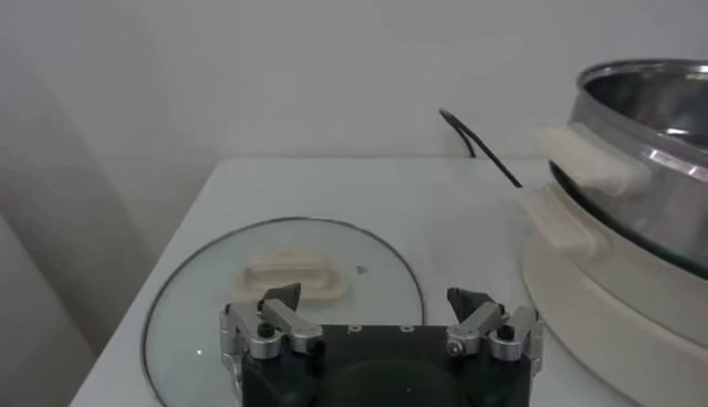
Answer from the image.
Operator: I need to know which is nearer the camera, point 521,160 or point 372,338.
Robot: Point 372,338.
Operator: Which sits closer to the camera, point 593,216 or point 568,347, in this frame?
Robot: Point 593,216.
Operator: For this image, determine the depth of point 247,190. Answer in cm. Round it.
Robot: 56 centimeters.
